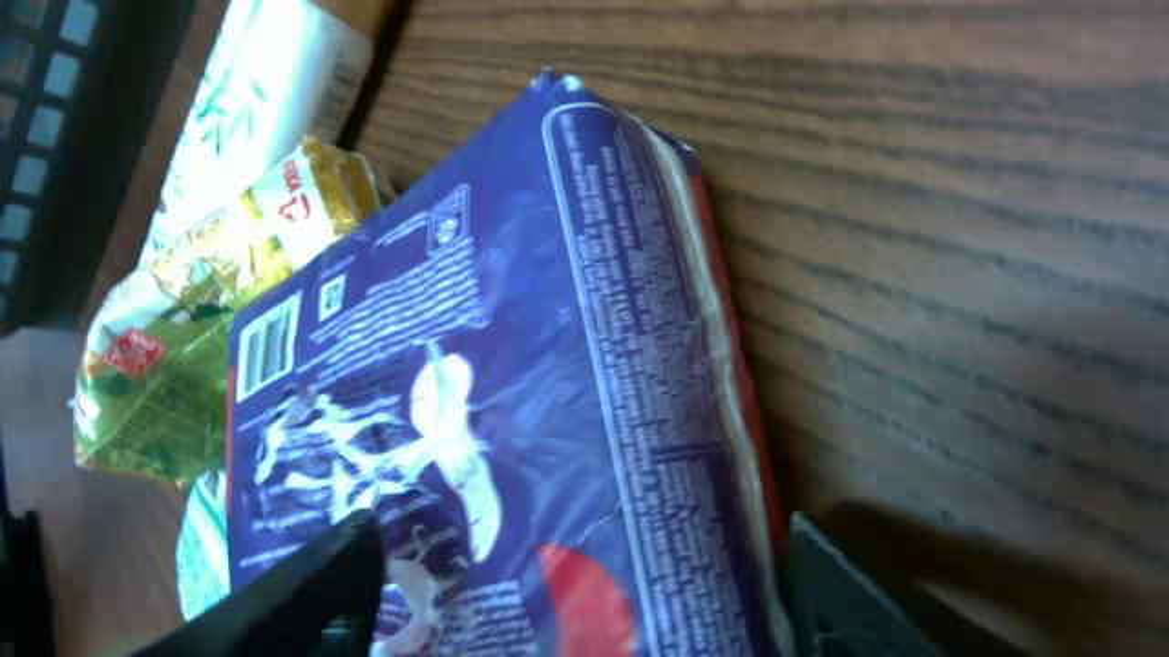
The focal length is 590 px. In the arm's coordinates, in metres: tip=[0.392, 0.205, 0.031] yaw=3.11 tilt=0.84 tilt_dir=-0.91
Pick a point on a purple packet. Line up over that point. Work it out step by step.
Purple packet: pixel (514, 347)
Where the gripper would land: (577, 543)
Gap right in the picture ≈ 0.002 m
Gap up in the picture ≈ 0.029 m
Picture right, in the arm's axes = (cos(yaw), sin(yaw)) = (cos(3.11), sin(3.11)) = (-1.000, 0.032)
Picture up, in the arm's axes = (-sin(yaw), cos(yaw)) = (-0.032, -1.000)
Move = gap right × picture right + gap up × picture up = 0.002 × (-1.000, 0.032) + 0.029 × (-0.032, -1.000) = (-0.003, -0.029) m
Goal = tip + move = (0.392, 0.205) + (-0.003, -0.029) = (0.389, 0.176) m
Distance to move = √((-0.003)² + (-0.029)²) = 0.029 m
Lined up to begin with (within 0.02 m)? 0.029 ≥ 0.02, so no
